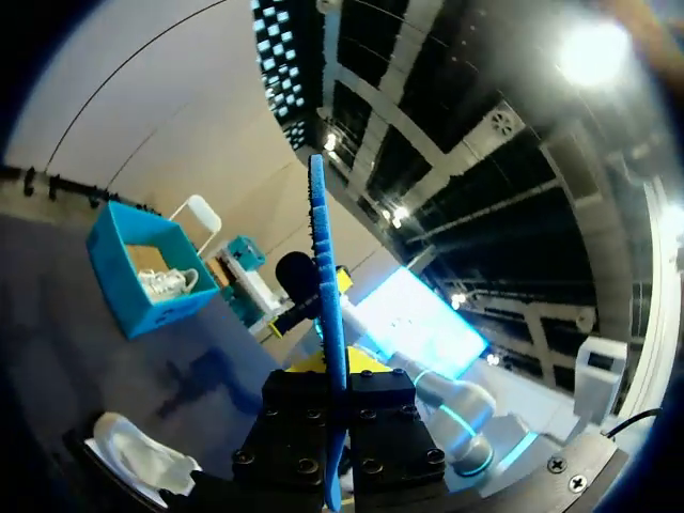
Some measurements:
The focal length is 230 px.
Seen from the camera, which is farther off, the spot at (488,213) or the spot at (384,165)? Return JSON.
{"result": "spot at (384,165)"}
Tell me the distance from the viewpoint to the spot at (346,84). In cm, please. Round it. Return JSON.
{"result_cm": 422}
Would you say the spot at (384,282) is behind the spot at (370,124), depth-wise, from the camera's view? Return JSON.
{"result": false}
